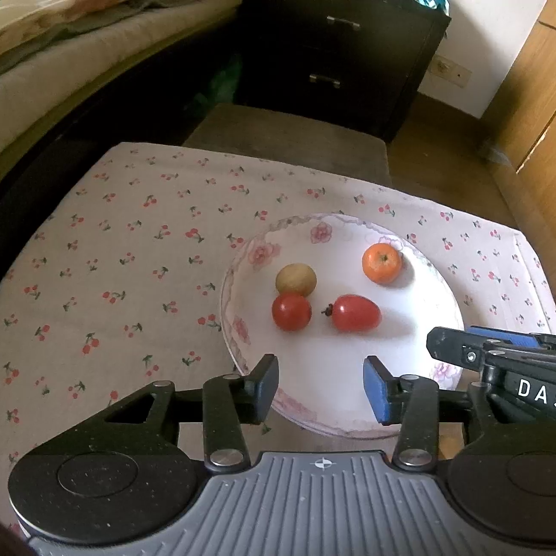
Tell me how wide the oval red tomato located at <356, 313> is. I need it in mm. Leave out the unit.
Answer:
31
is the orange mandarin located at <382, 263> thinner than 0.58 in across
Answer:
No.
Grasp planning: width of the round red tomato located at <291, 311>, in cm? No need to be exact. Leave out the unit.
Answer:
3
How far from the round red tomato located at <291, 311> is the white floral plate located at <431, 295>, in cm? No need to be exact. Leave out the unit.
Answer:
13
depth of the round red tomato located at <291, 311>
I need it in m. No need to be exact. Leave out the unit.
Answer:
0.22
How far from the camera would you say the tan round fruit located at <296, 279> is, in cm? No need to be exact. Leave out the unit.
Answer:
23
